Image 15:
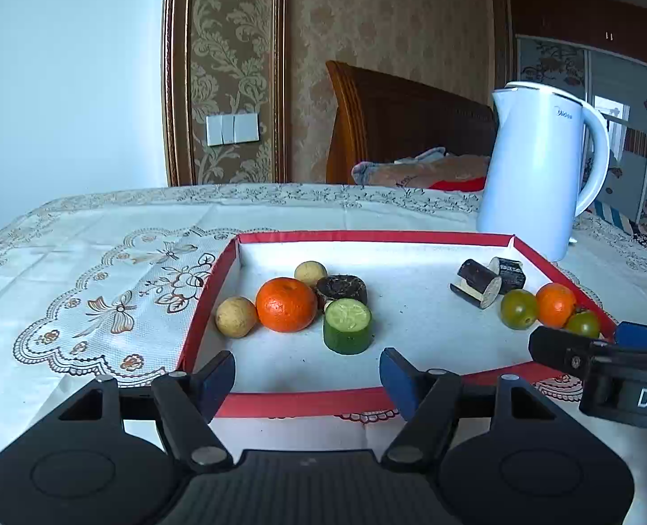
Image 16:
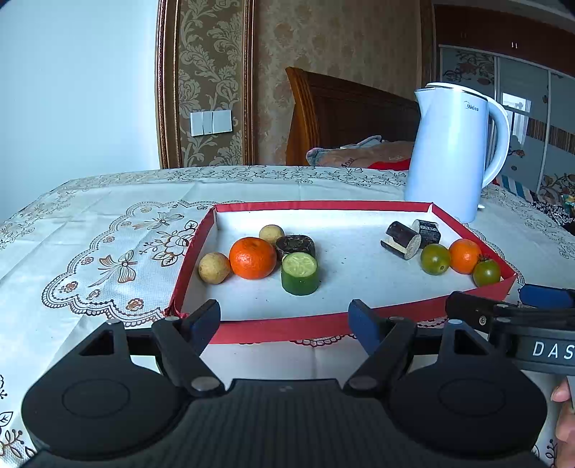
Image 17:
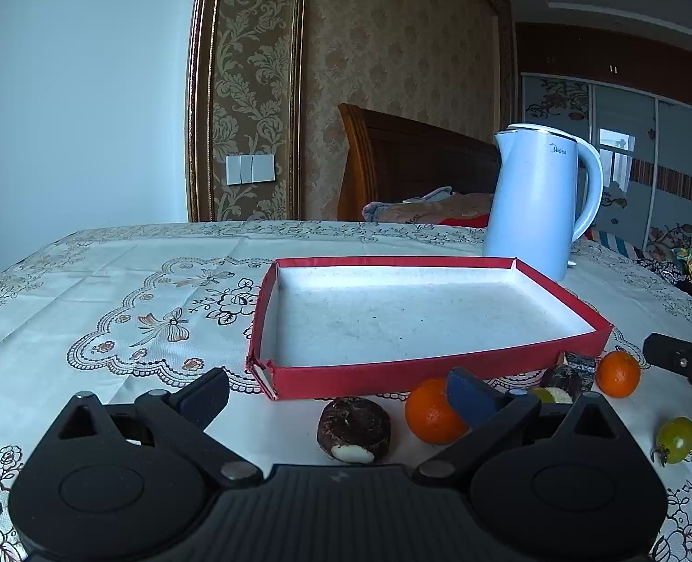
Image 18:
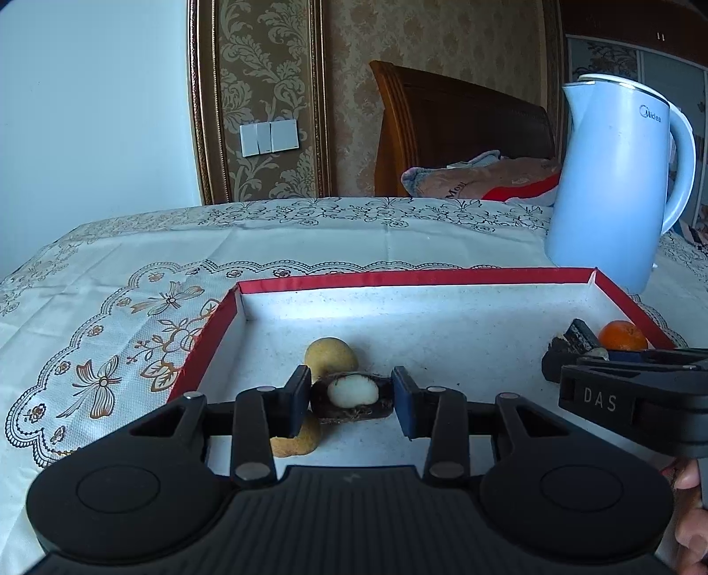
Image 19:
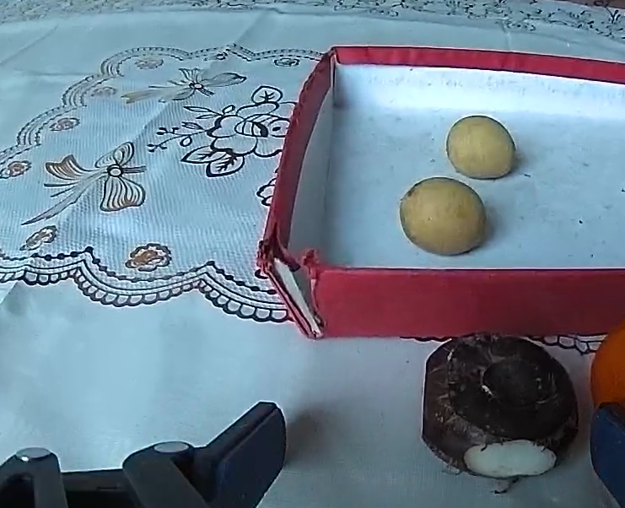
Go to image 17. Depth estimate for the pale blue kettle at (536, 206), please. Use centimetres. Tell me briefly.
It's roughly 43.5 centimeters from the lens.
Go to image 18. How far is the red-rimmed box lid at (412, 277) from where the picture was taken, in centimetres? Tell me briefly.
Roughly 24.6 centimeters.
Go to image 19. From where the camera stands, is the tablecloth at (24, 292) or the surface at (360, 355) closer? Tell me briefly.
the surface at (360, 355)
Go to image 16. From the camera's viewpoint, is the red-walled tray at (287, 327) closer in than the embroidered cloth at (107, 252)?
yes
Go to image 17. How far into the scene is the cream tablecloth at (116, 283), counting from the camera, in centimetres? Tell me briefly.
Depth: 37.3 centimeters.
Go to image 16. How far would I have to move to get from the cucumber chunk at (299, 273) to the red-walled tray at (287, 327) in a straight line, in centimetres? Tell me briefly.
Straight line: 5.7 centimeters.
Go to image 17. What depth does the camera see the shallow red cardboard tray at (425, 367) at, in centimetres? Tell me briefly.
Depth: 21.3 centimeters.
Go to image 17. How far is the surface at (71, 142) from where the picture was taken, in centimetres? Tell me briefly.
That's 64.7 centimeters.
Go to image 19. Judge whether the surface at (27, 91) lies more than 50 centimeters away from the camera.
no
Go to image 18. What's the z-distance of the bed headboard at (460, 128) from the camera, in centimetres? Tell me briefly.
122.8 centimeters.
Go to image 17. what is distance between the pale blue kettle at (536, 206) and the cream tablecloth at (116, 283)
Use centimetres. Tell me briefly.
Looks like 59.8 centimeters.
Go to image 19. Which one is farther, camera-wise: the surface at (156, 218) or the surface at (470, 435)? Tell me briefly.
Farther: the surface at (156, 218)
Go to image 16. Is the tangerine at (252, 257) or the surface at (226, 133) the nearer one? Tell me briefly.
It looks like the tangerine at (252, 257) is nearer.
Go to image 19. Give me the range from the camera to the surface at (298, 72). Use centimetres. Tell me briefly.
Around 40.1 centimeters.
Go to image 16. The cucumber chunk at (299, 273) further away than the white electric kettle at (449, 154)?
no
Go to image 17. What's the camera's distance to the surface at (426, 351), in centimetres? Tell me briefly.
The surface at (426, 351) sits about 27.5 centimeters away.
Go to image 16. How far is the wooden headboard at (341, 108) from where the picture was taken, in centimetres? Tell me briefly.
It's 132.7 centimeters away.
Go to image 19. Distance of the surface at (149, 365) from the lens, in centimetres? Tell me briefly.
The camera is 19.3 centimeters from the surface at (149, 365).
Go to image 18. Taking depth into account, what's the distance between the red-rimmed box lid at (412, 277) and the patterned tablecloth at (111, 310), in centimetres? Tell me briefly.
approx 29.2 centimeters
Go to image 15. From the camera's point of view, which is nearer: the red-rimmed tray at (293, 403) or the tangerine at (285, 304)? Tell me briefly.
The red-rimmed tray is closer to the camera.
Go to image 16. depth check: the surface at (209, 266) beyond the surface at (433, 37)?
no
